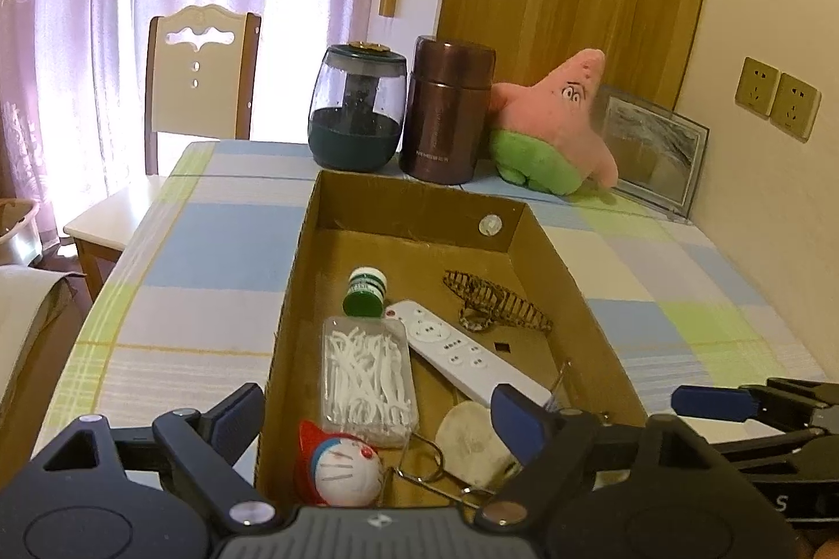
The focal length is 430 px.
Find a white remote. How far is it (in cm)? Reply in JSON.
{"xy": [460, 357], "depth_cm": 28.8}
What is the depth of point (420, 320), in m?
0.327
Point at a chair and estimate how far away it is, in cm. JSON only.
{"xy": [197, 81], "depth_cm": 104.3}
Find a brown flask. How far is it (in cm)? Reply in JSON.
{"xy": [445, 108], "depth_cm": 51.9}
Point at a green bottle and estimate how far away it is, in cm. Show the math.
Pixel: (367, 290)
Edges: (346, 290), (385, 293)
Size in pixels = √((385 - 346)² + (293 - 290)²) = 39 px
True size ≈ 3.0 cm
Distance from the camera = focal length × true size / size in pixels = 430 × 3.0 / 39 = 33.1 cm
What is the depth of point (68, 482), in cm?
5.6
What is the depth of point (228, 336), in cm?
30.2
